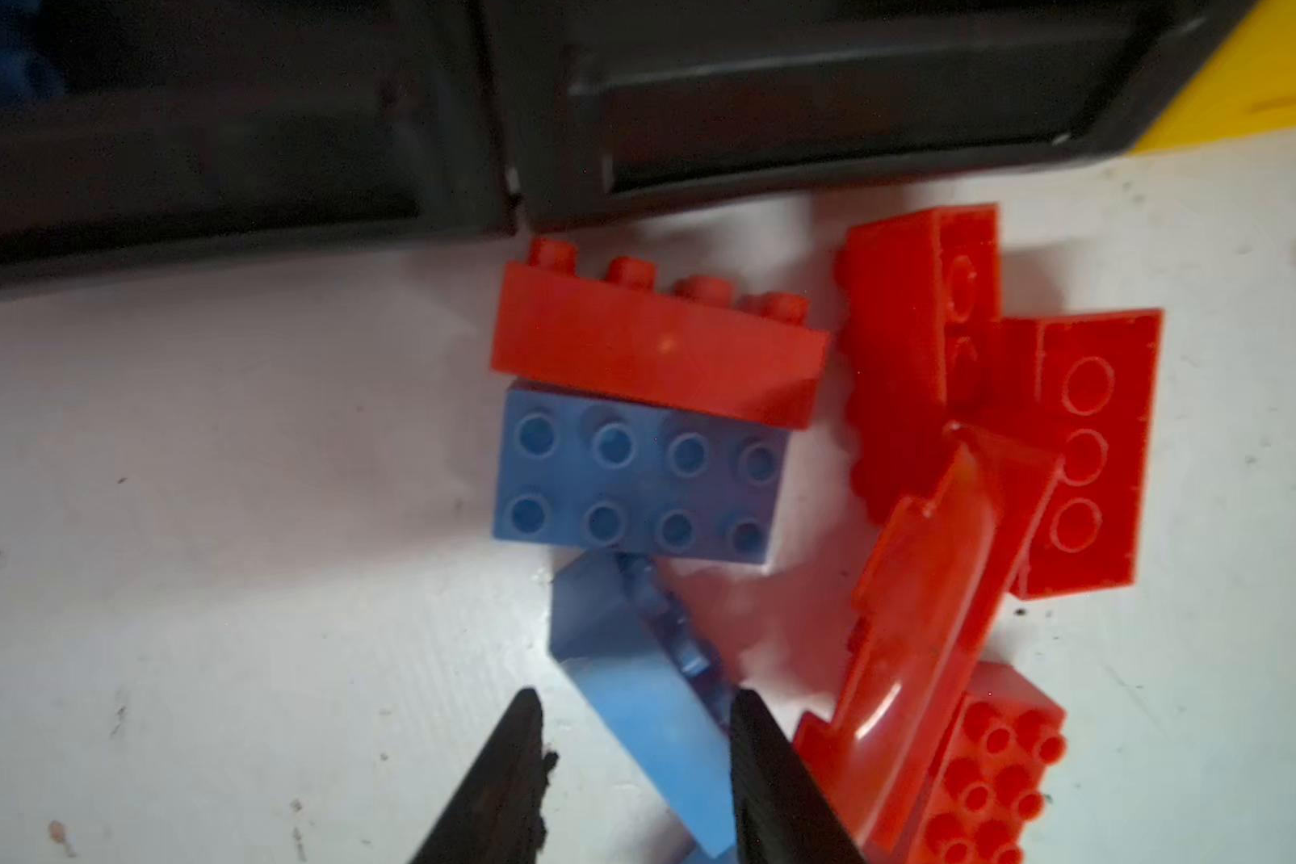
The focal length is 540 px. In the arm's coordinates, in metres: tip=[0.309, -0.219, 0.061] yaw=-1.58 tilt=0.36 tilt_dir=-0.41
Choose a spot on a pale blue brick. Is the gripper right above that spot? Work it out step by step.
Pale blue brick: at (646, 730)
Spot straight below the gripper: (622, 669)
Error right in the picture ≈ 0.005 m
Error up in the picture ≈ -0.013 m
Picture right, in the arm's axes = (cos(yaw), sin(yaw)) = (cos(-1.58), sin(-1.58)) = (-0.009, -1.000)
Picture up, in the arm's axes = (-sin(yaw), cos(yaw)) = (1.000, -0.009)
Move = error right × picture right + error up × picture up = 0.005 × (-0.009, -1.000) + (-0.013) × (1.000, -0.009) = (-0.013, -0.005) m
New position = tip + move = (0.309, -0.219) + (-0.013, -0.005) = (0.296, -0.224) m
Length of the move = √((-0.013)² + (-0.005)²) = 0.014 m
Lined up (within 0.02 m)? 0.014 < 0.02, so yes
